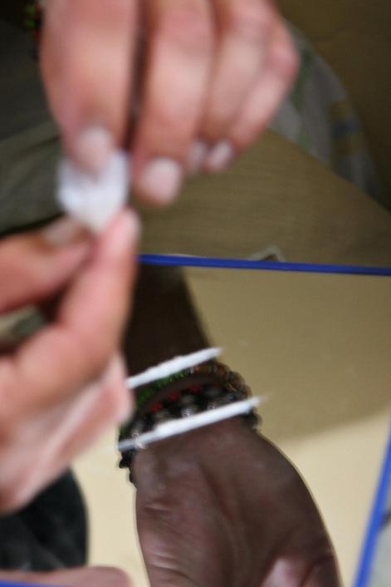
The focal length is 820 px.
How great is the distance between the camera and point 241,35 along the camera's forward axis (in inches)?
11.6

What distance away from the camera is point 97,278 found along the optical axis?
256 millimetres

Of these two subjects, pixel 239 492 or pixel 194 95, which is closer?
pixel 194 95

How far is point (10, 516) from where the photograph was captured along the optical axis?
0.44 metres

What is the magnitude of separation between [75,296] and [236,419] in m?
0.24

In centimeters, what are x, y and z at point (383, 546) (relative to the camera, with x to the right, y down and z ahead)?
(9, 12, 39)

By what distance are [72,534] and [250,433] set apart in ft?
0.38

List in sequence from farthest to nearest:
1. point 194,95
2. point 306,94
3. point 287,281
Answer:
point 306,94 → point 287,281 → point 194,95

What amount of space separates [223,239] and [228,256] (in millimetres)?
13

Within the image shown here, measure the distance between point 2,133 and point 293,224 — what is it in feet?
0.66

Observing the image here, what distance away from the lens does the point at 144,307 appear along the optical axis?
50 centimetres

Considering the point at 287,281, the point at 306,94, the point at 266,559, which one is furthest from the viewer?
the point at 306,94

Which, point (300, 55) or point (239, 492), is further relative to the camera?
point (300, 55)

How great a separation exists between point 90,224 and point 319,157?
38 cm

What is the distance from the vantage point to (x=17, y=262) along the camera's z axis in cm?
26

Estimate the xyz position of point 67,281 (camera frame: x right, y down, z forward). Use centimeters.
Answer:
(-4, 0, 28)

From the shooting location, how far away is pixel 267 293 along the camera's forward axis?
0.52 metres

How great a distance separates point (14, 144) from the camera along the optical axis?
20.3 inches

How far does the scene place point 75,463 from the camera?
1.47 ft

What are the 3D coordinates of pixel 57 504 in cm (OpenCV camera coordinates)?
(-8, 11, 44)

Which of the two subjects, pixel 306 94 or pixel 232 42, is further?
pixel 306 94

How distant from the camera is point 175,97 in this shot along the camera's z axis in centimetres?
27

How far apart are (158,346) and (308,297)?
0.10 metres
